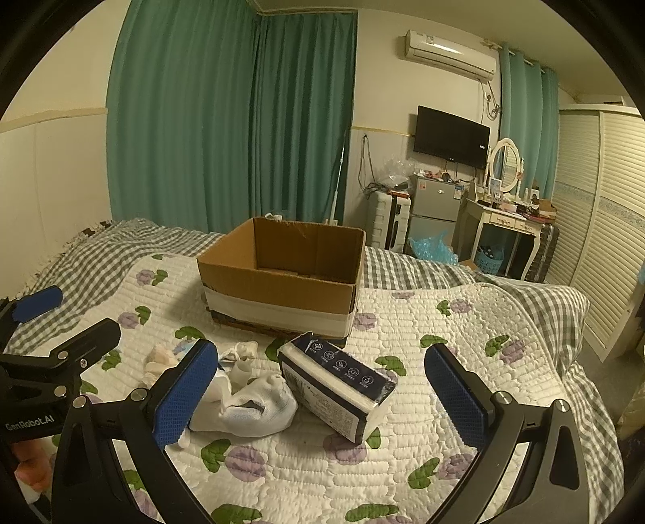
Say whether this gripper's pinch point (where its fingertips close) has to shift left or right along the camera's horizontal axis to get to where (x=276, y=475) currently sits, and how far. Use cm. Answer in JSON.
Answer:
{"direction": "left", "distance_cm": 4.7}

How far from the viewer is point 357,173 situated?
2071 millimetres

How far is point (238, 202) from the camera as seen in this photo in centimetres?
204.0

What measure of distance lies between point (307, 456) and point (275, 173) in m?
2.290

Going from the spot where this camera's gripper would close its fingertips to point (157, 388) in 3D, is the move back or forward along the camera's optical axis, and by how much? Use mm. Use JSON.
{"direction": "back", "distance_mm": 65}

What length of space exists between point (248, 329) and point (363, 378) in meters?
0.212

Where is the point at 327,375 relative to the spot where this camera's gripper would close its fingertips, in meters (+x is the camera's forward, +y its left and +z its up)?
(0.086, -0.004, -0.061)

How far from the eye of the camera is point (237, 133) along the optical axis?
176.7cm

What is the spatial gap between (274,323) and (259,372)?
7.1 cm

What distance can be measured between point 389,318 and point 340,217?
1.938m

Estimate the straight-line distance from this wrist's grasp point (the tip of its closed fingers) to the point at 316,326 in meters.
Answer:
0.197

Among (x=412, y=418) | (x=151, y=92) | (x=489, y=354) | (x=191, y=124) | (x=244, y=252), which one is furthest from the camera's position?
(x=191, y=124)

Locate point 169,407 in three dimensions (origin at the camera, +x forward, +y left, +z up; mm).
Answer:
(62, 51, -45)

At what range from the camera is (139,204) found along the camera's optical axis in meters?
0.944

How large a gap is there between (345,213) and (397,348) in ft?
6.529

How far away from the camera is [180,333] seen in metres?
0.337

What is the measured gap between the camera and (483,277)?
496 millimetres

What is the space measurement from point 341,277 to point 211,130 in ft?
5.059

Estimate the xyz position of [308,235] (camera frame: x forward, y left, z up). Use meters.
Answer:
(0.461, 0.025, 0.065)

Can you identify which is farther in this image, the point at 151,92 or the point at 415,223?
the point at 415,223

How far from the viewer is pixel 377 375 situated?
8.36 inches

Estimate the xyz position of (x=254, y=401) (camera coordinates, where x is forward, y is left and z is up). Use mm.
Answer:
(202, 63, -122)

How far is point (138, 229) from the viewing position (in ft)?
2.074

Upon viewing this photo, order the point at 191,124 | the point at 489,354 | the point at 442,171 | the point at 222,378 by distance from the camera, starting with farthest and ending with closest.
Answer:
the point at 442,171, the point at 191,124, the point at 489,354, the point at 222,378

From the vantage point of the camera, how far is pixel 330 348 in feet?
0.801

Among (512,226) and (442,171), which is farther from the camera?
(442,171)

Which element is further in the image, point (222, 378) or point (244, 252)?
point (244, 252)
